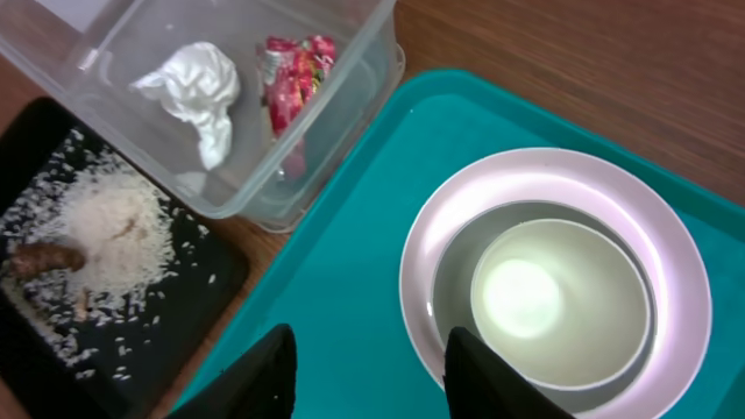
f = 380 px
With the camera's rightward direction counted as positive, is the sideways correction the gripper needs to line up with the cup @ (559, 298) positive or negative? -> Positive
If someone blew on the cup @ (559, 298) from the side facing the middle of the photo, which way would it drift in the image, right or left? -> Right
